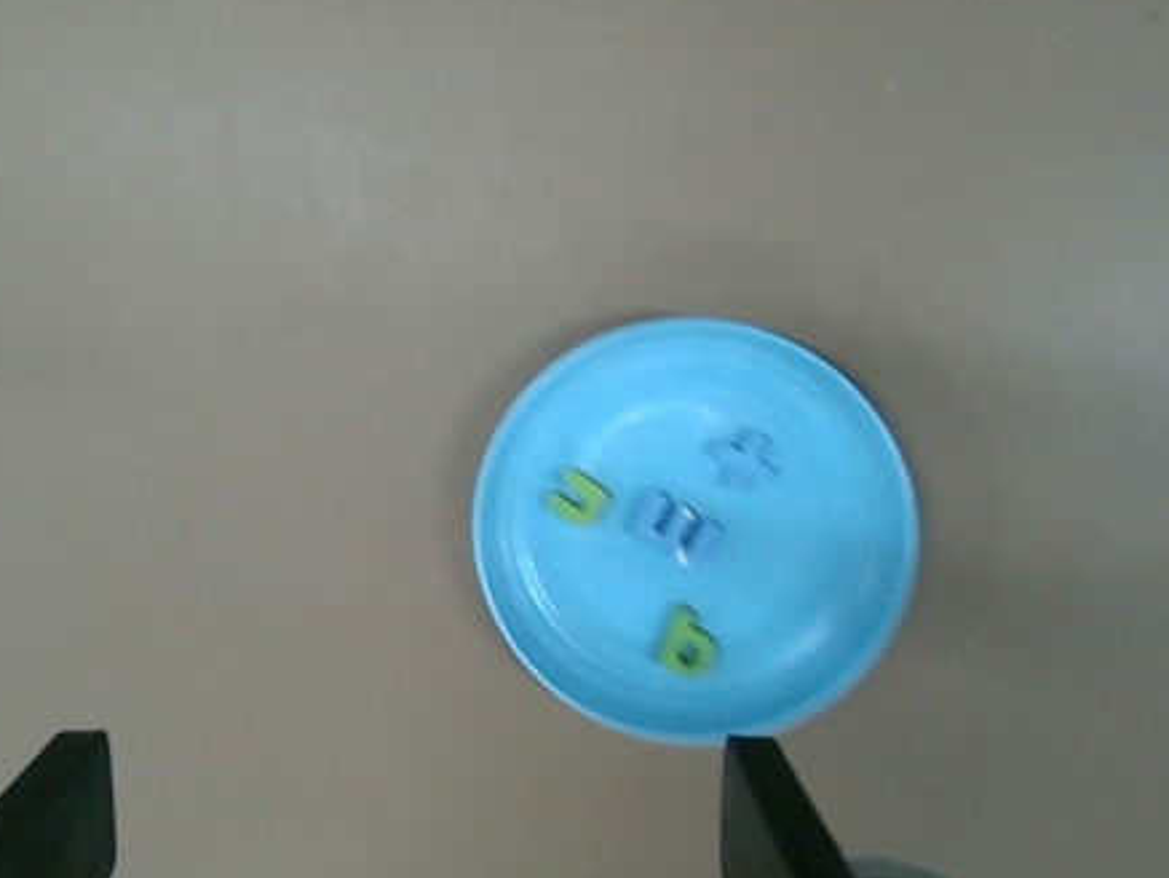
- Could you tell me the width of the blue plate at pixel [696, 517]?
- roughly 7.9in
